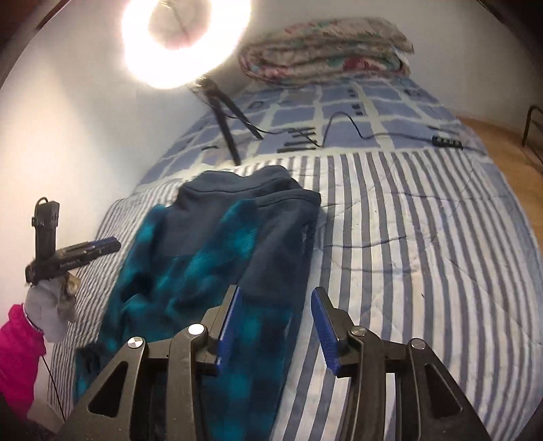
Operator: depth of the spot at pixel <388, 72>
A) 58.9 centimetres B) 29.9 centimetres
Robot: A
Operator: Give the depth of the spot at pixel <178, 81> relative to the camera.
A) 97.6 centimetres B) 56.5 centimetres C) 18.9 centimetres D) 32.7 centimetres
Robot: D
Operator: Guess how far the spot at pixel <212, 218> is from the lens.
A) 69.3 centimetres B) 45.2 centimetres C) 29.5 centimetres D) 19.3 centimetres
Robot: C
